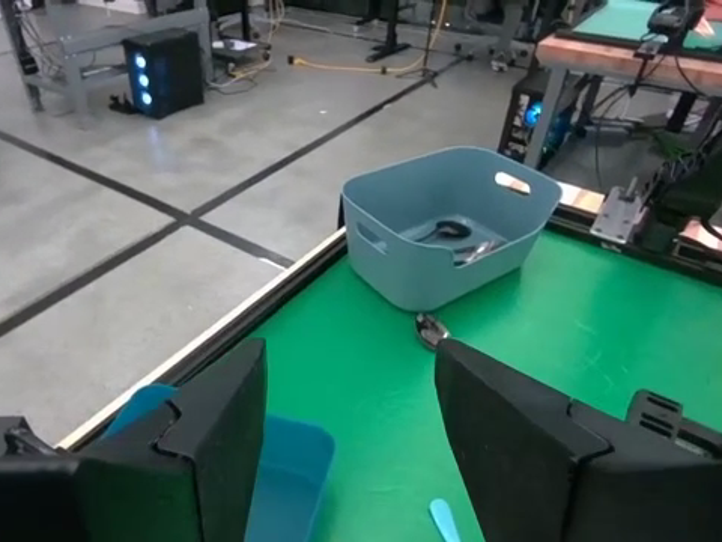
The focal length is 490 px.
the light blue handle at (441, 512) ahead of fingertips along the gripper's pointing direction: 0.22 m
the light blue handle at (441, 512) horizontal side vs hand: right
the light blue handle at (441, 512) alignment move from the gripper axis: right by 0.10 m / down by 0.27 m
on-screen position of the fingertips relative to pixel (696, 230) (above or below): below
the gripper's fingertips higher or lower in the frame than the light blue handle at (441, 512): higher
